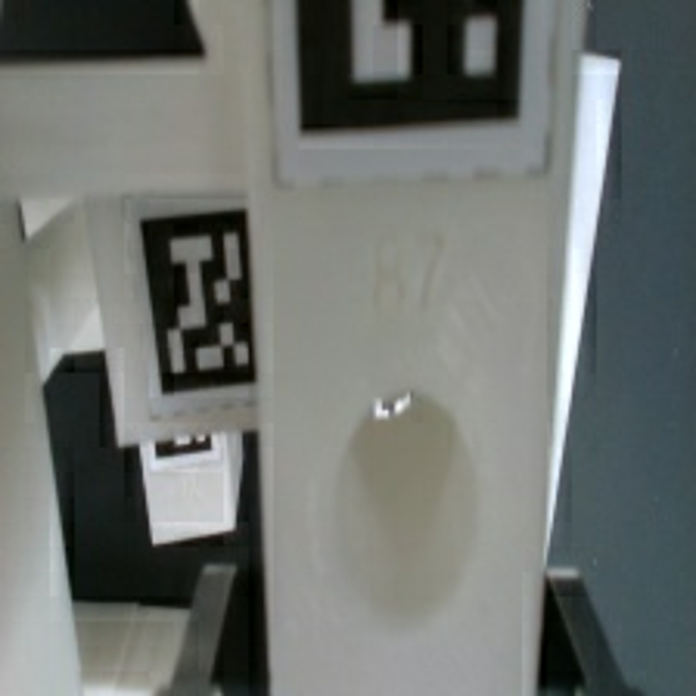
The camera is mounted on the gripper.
Q: What's the depth to point (166, 635), in centimeters? Number only.
A: 22.1
Q: Depth estimate for point (635, 399), please. Use centimeters. Number only.
A: 21.3
Q: Which sits in front relative to the camera, point (76, 371) or point (144, 361)?
A: point (144, 361)
Q: How far does the camera sit from point (144, 396), in centimeters? Number only.
A: 9.6
